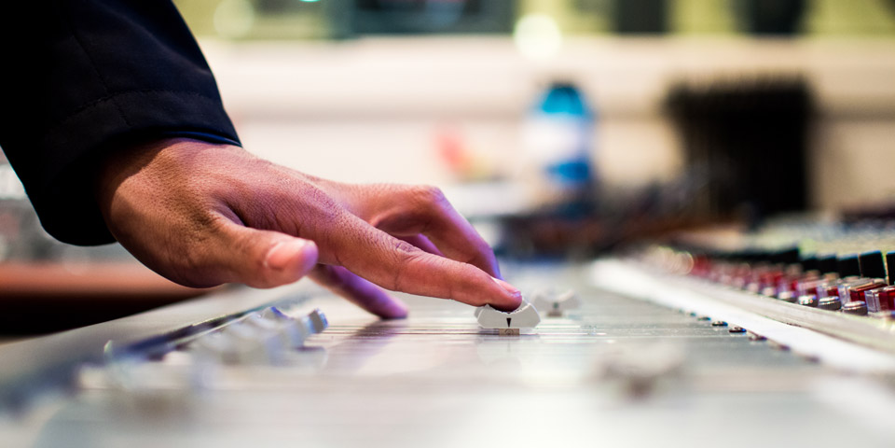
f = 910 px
how far the white fader knob @ (508, 318) from the plastic water bottle @ (559, 147)
A rough figure will do. Reply in plain English.
Answer:
Around 4 ft, point to point.
Judging by depth only, is the white fader knob @ (508, 318) nearer to the viewer than the plastic water bottle?
Answer:
yes
how far away is the point at (502, 64) from the camera in this shot
A rough figure will do. Reply in plain English.
Answer:
5 ft or so.
Checking: how far is the point at (460, 43) from my camera right now? A rough figure will do. Reply in plain English.
Answer:
About 5 ft from the camera.
please estimate depth for the point at (296, 88)
A rough figure will do. Reply in plain English.
Answer:
Roughly 5 ft.
For this image, determine the depth of the point at (338, 94). A rough figure will do. Reply in plain English.
Answer:
The depth is 5 ft.
